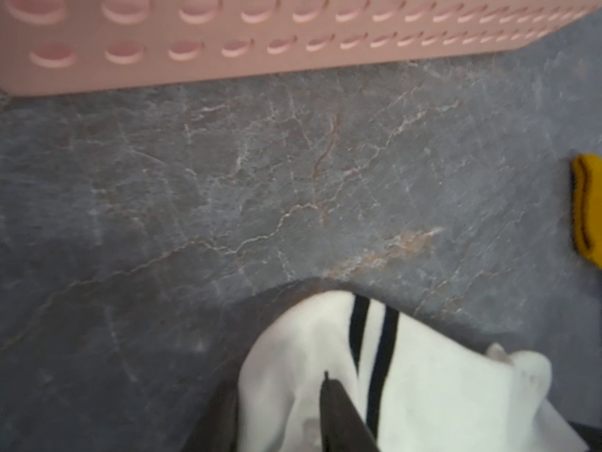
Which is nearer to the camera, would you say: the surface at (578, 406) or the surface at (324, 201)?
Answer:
The surface at (324, 201).
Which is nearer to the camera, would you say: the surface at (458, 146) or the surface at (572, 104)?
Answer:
The surface at (458, 146).
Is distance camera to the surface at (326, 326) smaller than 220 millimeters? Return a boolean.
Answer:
True
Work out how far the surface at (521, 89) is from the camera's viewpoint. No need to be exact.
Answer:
Roughly 216 millimeters.
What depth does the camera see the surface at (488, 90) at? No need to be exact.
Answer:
Roughly 196 millimeters.
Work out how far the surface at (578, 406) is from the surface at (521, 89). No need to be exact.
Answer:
Roughly 190 millimeters.
